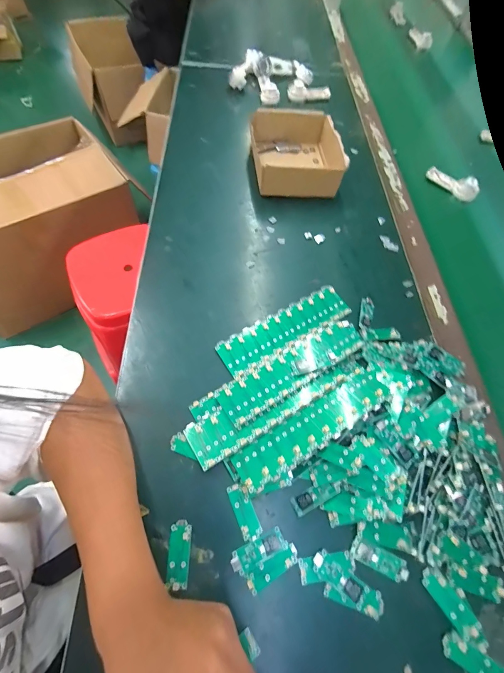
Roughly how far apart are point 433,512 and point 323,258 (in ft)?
1.114

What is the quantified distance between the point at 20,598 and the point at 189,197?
520 millimetres

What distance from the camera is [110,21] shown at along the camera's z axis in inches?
67.27

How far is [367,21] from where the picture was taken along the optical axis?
0.986 metres

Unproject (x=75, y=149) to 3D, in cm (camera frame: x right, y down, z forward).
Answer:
(-58.8, -62.5, 104.8)

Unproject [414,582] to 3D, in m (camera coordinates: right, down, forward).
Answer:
(0.148, 0.223, 0.285)

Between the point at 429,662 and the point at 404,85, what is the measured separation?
1.315 meters

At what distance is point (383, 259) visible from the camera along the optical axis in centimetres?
47.8

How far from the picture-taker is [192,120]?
2.038ft

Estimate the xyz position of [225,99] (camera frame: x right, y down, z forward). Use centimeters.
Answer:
(-5.8, -52.2, 69.1)

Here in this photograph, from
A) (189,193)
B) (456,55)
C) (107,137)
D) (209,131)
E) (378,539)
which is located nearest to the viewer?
(378,539)

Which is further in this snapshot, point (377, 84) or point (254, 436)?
point (377, 84)

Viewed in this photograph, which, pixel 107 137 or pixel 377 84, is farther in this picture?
pixel 107 137

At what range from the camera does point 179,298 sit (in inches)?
17.25

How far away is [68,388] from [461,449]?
406mm

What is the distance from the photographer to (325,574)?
0.280 metres

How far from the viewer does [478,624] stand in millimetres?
265

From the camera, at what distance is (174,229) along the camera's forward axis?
0.486 metres

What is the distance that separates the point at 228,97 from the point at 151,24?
77.4 cm

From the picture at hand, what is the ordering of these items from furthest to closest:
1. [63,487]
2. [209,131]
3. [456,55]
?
[456,55], [209,131], [63,487]

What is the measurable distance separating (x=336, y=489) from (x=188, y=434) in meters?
0.160

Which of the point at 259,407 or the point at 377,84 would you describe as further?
the point at 377,84

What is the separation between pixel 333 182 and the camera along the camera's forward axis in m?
0.507
